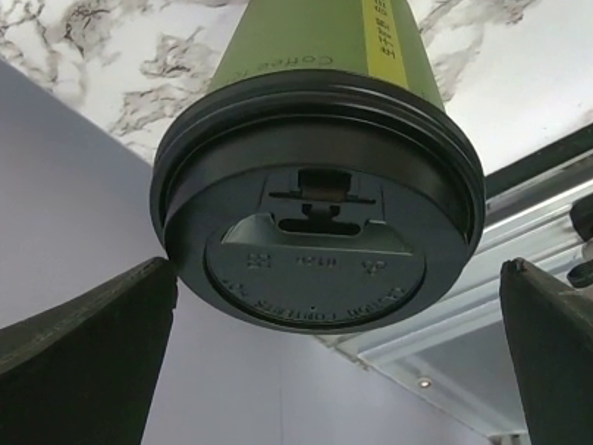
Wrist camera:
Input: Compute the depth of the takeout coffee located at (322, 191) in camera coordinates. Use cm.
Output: 12.5 cm.
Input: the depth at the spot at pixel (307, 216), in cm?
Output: About 13.7 cm from the camera.
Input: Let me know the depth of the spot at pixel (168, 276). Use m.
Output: That's 0.149 m.
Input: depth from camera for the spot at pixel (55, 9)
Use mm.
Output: It's 235 mm away.
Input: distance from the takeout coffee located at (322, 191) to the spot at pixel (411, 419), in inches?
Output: Around 15.1 in, point to point.
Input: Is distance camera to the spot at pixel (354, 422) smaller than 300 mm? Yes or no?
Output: No.
